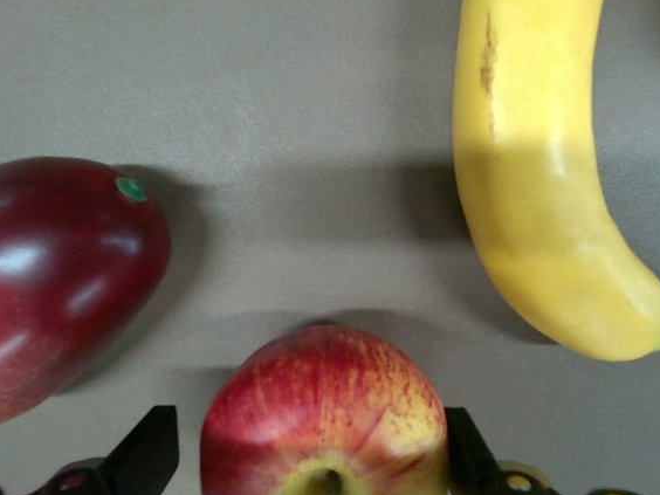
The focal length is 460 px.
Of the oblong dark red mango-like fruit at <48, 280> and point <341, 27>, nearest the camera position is the oblong dark red mango-like fruit at <48, 280>.
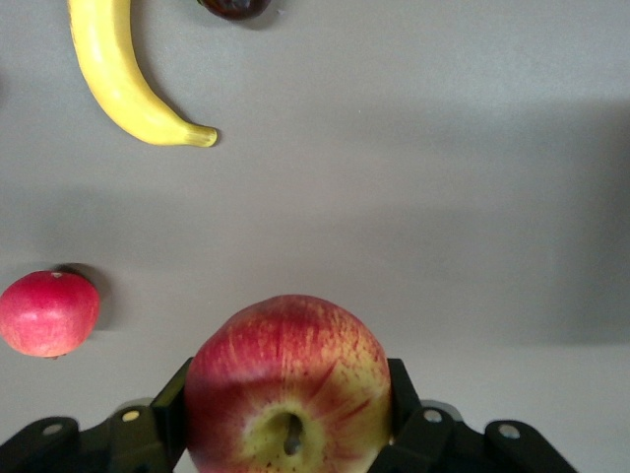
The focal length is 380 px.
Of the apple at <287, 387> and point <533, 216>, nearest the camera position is the apple at <287, 387>.
